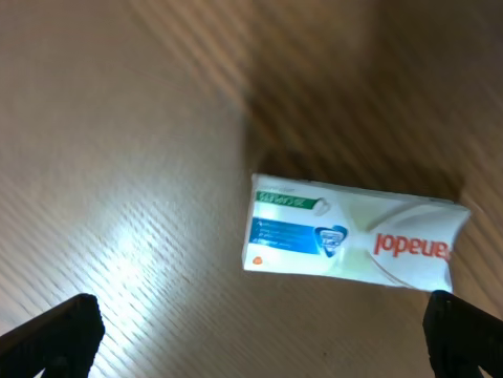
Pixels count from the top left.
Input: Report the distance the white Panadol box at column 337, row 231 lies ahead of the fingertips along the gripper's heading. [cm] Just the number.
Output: 7.8
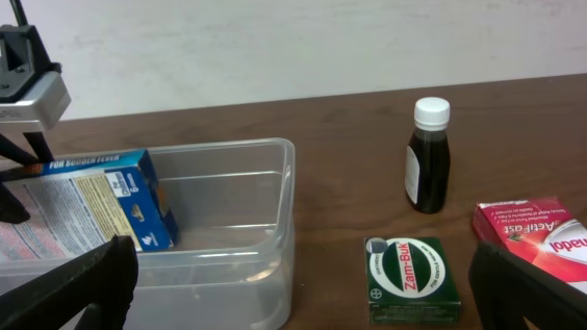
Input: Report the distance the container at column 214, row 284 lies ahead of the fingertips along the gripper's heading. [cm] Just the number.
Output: 7.6
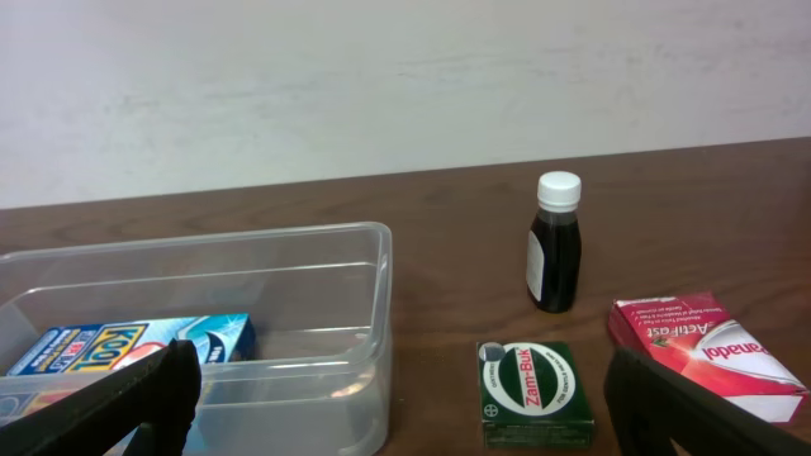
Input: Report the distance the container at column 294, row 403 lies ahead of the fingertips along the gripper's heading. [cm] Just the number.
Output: 7.7
